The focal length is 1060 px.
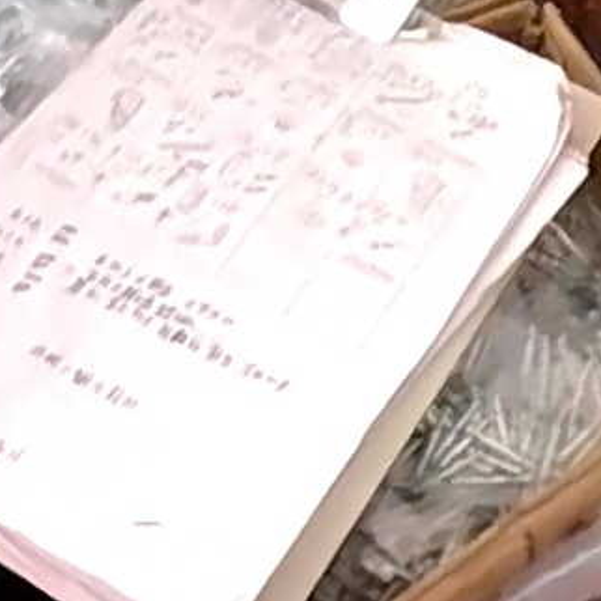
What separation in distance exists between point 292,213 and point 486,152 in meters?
0.09

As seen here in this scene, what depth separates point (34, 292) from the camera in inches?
18.14

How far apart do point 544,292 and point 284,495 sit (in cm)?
17.2

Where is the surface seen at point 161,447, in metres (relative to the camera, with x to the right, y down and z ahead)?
(-0.055, 0.059, 0.423)

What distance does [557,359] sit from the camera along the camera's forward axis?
0.48 metres

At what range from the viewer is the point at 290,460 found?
1.345 feet

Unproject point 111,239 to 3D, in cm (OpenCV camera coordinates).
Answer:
(-8.3, -2.6, 46.9)

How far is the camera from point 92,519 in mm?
406

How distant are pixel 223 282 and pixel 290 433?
0.08 m

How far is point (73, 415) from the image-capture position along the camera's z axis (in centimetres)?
43.1

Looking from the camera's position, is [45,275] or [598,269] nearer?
[45,275]

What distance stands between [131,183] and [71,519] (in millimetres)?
158

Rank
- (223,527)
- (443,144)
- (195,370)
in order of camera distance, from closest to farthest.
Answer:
1. (223,527)
2. (195,370)
3. (443,144)

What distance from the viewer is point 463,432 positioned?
45.2cm

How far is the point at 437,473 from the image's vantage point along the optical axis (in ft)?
1.47

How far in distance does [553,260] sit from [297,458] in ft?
0.57

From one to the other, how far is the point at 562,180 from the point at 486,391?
0.10m

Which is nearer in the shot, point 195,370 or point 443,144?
point 195,370

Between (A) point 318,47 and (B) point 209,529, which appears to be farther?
(A) point 318,47

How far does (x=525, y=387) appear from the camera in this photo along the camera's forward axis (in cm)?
47.2

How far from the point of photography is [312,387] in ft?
1.42

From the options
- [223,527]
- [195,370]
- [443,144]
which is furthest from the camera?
[443,144]

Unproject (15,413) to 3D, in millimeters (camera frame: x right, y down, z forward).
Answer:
(-115, 46, 433)
